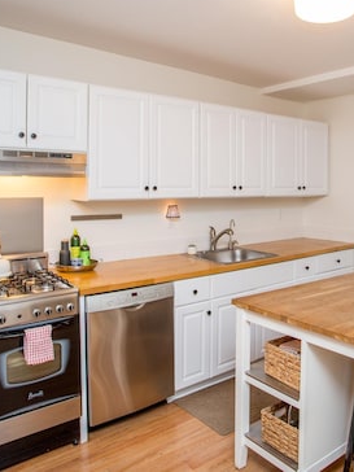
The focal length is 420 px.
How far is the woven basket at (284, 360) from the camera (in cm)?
206.1
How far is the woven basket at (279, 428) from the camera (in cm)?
208.4
